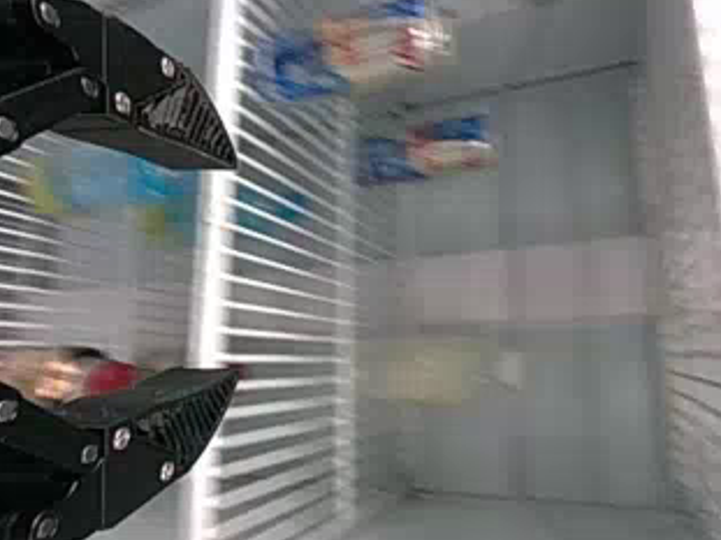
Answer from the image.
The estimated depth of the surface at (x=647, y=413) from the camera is 19.6 in.
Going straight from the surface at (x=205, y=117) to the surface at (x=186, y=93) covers 0.4 in.
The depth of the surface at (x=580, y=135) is 22.2 in.
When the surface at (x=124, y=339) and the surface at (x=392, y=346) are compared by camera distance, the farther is the surface at (x=124, y=339).
